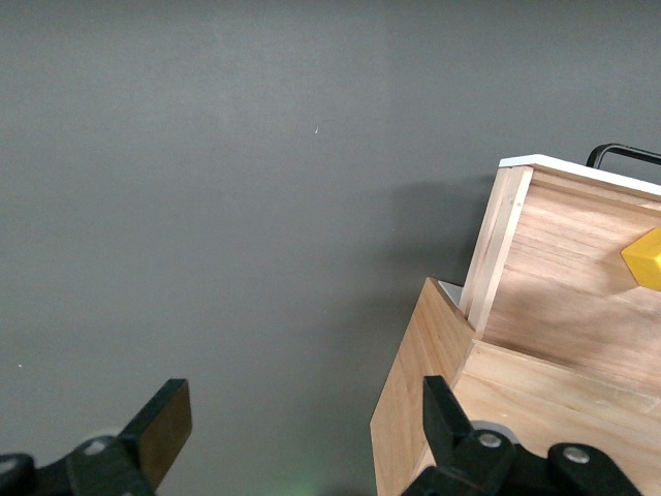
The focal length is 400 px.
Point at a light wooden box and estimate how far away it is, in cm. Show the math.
Pixel: (510, 371)
Opposite edges: (515, 158), (515, 433)
Size in pixels = 433 - 158 = 275 px
True size ≈ 26.9 cm
Depth = focal length · true size / size in pixels = 400 · 26.9 / 275 = 39.1 cm
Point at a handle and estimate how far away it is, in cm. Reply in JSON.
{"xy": [616, 149], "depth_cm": 38.9}
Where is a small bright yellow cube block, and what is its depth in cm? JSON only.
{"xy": [641, 255], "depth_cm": 41.1}
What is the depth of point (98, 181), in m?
0.550
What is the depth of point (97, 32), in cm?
50.4
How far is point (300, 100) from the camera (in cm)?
51.9
